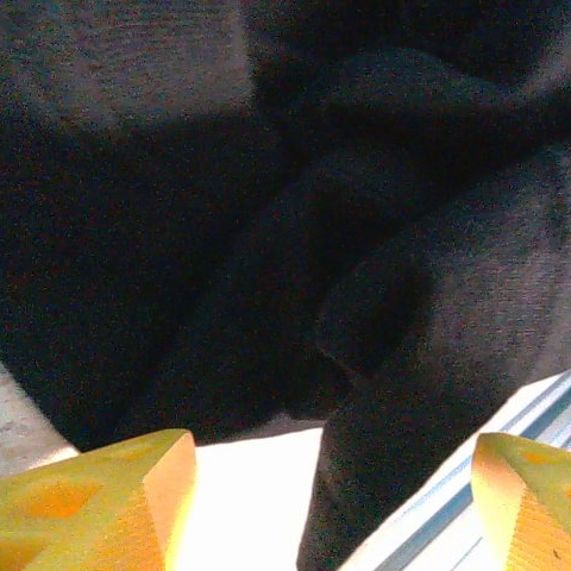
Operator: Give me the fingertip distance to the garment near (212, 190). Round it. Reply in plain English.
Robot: Close to 6cm.
